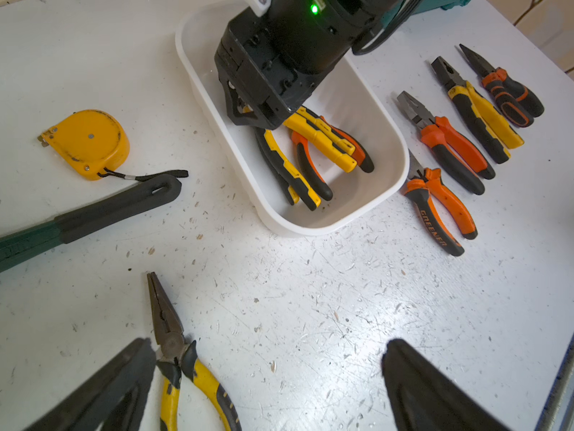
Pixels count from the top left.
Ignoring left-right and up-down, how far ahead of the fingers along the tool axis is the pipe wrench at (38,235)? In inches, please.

4.4

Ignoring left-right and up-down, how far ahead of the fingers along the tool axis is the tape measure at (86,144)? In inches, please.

6.5

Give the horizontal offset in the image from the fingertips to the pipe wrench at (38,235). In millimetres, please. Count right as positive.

-195

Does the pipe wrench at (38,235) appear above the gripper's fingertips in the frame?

yep

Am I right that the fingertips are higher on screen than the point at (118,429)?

yep

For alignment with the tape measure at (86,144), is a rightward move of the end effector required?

nope

